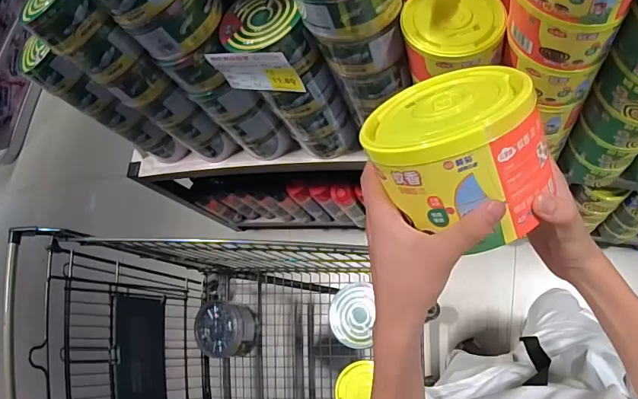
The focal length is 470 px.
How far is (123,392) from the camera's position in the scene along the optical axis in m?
0.93

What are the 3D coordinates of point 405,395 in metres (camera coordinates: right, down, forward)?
(0.066, 0.156, 0.346)

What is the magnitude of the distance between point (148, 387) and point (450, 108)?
949mm

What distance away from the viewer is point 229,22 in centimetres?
69.1

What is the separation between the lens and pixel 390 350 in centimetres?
34.4

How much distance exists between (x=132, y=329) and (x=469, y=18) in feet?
2.97

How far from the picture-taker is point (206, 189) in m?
1.42

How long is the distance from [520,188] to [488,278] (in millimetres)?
1267

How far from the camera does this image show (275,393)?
1.67 meters

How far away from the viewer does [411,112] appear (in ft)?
1.18

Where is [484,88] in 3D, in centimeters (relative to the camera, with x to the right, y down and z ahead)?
(12.2, -9.0, 34.3)

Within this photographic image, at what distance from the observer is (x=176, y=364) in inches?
42.90

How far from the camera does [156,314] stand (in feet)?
3.50

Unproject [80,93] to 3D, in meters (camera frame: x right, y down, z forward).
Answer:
(-0.475, -0.230, 0.820)

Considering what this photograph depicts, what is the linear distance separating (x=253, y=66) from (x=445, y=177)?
466 mm

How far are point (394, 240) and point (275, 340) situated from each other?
57.63 inches

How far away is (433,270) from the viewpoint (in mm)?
329
